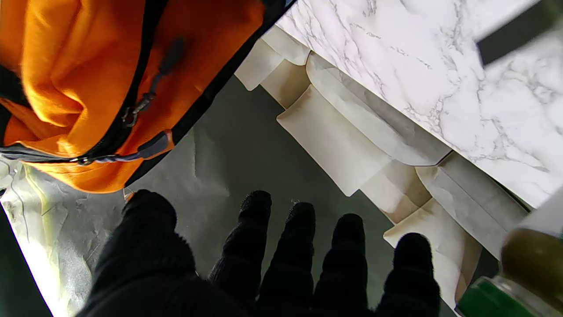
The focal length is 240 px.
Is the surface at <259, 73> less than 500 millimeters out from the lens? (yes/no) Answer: No.
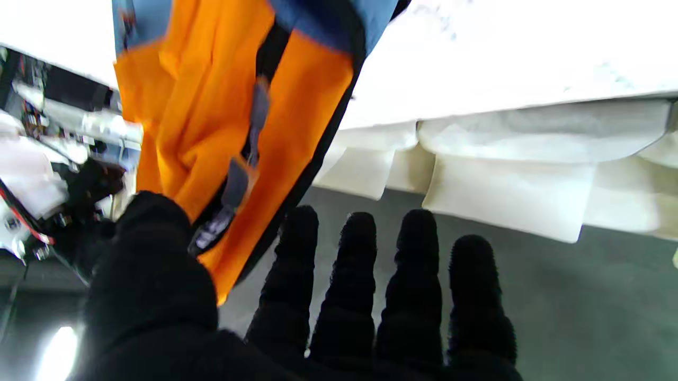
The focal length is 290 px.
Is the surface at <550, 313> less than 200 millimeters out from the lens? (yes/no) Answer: No.
